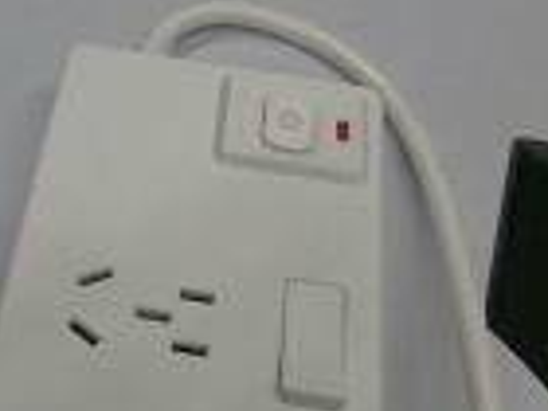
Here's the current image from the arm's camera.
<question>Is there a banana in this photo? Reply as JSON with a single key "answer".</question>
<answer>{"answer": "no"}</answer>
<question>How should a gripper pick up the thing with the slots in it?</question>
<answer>Grip it by the sides of its casing rather than pulling on the cord, and keep clear of the slots and buttons.</answer>
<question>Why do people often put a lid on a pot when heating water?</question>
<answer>A lid keeps heat and steam in, so the water boils sooner and uses less energy.</answer>
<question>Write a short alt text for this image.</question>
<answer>A white power strip with its cord curving around it lies on a pale surface, with part of a dark object at the right edge.</answer>
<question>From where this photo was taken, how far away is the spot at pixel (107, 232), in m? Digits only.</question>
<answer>0.198</answer>
